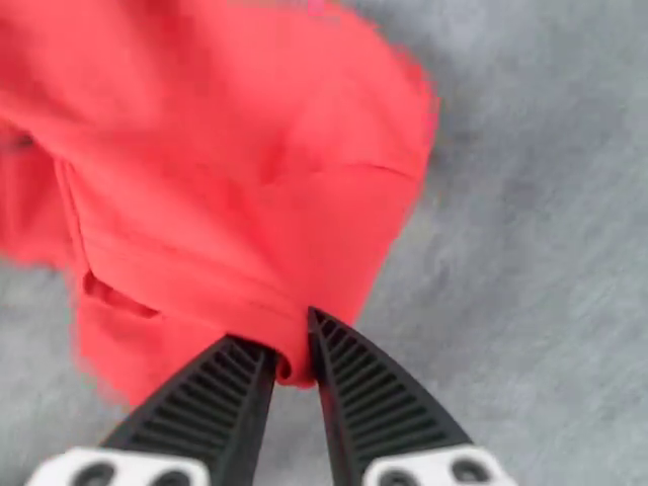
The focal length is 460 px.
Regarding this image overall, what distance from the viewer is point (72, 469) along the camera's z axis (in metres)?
0.068

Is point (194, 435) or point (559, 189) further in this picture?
point (559, 189)

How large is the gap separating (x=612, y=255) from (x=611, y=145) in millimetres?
66

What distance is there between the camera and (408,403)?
0.094 meters

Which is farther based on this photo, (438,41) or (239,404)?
(438,41)

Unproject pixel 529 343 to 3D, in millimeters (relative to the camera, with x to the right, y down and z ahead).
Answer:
(121, 62, 283)

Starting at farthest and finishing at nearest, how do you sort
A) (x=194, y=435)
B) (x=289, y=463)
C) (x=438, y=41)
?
(x=289, y=463) > (x=438, y=41) > (x=194, y=435)

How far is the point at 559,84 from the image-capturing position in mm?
254

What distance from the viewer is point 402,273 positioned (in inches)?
10.46

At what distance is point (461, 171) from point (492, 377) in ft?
0.426

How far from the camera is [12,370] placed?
0.831ft

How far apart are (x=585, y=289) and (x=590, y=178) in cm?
6.7

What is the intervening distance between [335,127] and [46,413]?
0.229 m

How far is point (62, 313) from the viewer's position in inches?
9.83

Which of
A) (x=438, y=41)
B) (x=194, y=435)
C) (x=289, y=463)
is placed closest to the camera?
(x=194, y=435)

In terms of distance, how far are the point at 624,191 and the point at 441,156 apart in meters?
0.113

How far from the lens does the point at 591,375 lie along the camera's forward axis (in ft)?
0.959

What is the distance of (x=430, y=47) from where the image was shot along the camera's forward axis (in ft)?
0.799

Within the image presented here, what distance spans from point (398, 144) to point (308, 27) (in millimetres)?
69

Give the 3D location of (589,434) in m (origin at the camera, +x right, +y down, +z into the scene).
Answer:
(0.169, 0.126, 0.302)

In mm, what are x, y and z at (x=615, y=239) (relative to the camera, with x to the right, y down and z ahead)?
(169, -2, 275)

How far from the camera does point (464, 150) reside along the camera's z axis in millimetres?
255

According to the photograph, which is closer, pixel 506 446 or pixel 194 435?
pixel 194 435
